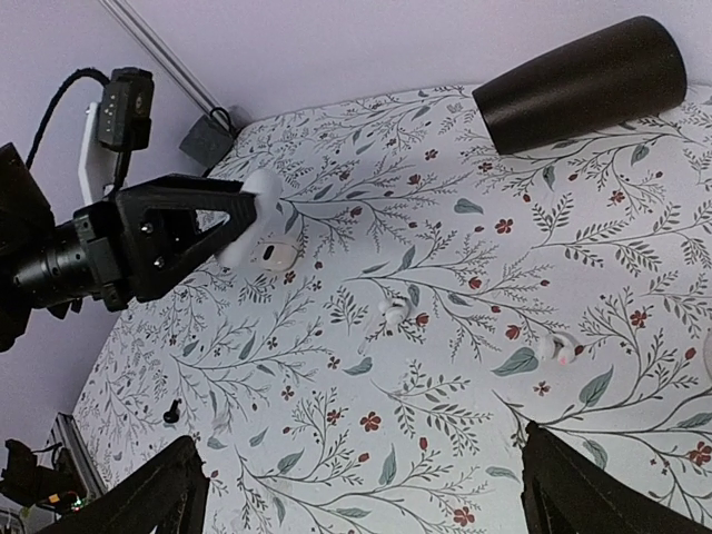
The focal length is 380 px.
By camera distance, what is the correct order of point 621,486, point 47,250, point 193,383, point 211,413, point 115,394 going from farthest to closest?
point 115,394
point 193,383
point 211,413
point 47,250
point 621,486

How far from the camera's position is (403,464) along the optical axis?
25.0 centimetres

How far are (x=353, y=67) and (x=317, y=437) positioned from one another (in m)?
0.502

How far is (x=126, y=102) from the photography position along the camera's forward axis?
18.6cm

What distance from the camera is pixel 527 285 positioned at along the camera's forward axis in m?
0.277

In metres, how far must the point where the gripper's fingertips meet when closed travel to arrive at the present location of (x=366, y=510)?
0.196

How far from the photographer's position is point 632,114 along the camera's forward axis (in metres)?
0.271

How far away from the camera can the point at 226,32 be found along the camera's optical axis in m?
0.550

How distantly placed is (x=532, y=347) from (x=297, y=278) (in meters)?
0.257

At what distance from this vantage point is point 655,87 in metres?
0.241

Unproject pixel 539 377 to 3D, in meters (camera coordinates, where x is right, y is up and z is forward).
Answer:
(0.126, -0.078, 0.236)

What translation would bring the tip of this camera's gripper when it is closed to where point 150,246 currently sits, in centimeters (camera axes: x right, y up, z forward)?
(-11.8, 6.3, 9.9)

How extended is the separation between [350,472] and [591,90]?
0.380 meters

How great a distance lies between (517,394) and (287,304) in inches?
9.90

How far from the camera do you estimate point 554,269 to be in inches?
10.68

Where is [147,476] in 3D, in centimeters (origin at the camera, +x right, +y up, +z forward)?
(-4.8, -4.8, 6.8)

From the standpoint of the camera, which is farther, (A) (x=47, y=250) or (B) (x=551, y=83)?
(B) (x=551, y=83)

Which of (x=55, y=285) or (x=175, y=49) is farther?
(x=175, y=49)

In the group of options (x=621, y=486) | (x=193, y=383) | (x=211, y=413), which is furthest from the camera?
(x=193, y=383)

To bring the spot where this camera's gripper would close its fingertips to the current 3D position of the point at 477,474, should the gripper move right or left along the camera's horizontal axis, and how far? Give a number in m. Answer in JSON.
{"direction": "right", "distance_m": 0.080}

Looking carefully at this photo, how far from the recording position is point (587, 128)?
298 millimetres

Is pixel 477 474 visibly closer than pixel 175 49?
Yes

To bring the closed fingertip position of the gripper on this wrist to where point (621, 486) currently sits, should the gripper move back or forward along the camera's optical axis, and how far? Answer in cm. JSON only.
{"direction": "back", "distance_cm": 3.7}

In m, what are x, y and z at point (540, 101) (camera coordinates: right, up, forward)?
(0.164, 0.146, 0.292)

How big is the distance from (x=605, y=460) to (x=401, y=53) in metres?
0.511

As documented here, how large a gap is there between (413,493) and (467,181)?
28.8 cm

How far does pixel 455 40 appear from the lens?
16.14 inches
